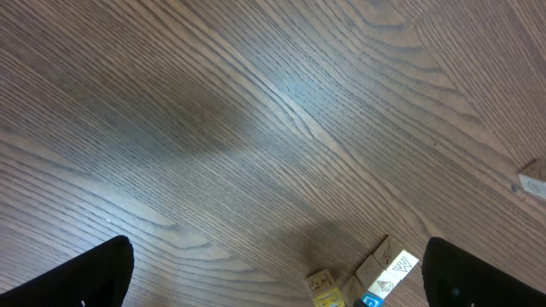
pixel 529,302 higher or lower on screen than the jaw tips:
lower
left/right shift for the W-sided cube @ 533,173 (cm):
31.0 right
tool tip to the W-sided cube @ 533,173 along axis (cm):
21.4
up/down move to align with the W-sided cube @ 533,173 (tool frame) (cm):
9.3 down
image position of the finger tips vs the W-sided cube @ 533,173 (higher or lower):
lower
